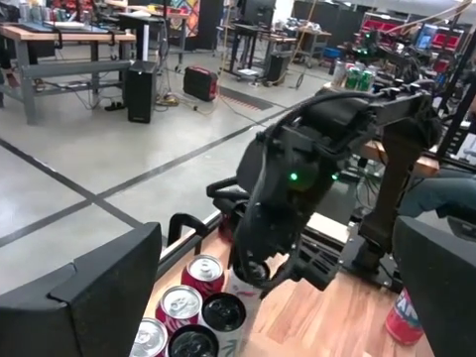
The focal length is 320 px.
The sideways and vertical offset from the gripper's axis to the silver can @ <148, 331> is 117 millimetres to the left and 239 millimetres down.
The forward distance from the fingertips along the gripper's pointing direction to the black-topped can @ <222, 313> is 204 millimetres.
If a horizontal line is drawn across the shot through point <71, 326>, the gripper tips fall above it.
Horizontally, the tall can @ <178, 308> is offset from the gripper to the left.
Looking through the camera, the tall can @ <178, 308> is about 410 millimetres away.
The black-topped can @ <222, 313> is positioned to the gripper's left.
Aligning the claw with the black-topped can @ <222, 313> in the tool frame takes 30 millimetres to the left and 220 millimetres down.
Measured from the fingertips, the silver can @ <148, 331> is 330 millimetres away.
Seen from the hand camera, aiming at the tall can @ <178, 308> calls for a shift down.
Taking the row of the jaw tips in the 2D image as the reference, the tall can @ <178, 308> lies below it.
